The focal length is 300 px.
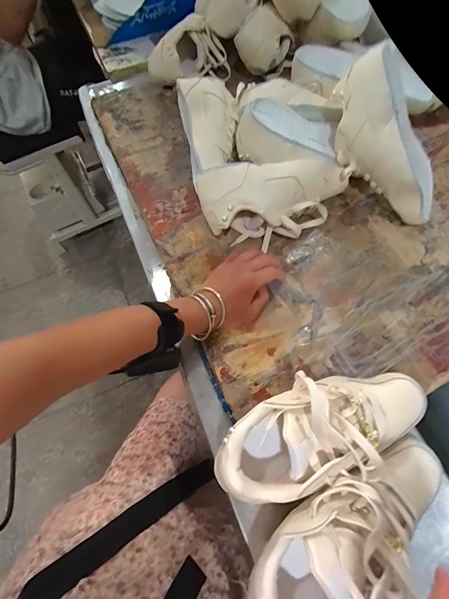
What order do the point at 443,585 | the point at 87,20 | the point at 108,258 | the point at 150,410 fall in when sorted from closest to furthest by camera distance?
the point at 443,585 → the point at 150,410 → the point at 87,20 → the point at 108,258

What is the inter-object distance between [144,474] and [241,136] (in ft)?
1.762

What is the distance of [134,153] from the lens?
61.3 cm

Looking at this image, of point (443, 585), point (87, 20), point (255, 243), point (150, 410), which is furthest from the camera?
point (87, 20)

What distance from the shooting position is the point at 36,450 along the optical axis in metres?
1.075

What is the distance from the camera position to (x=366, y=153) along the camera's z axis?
44.1 centimetres

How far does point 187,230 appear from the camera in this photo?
51.2 centimetres

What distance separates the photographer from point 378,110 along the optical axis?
1.327 feet

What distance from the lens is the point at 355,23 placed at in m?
0.537

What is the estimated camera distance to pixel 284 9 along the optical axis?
1.880 feet

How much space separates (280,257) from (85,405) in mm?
1021

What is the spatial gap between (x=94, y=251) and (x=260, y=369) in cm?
130.2

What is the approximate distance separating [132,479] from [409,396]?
382 millimetres

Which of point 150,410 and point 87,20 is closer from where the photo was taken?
point 150,410

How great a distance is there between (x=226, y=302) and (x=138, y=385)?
0.906 m

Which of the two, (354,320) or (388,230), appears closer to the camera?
(354,320)

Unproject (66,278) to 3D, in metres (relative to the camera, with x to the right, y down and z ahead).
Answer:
(-0.757, -0.101, 1.438)

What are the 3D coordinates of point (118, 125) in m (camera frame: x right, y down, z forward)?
(-0.229, -0.375, 0.649)

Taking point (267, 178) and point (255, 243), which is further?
point (255, 243)

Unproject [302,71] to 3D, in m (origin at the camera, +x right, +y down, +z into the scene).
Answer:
(0.141, -0.410, 0.542)

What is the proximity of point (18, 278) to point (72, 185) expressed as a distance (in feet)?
1.863

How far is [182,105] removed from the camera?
0.549m

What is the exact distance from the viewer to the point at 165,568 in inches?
13.72
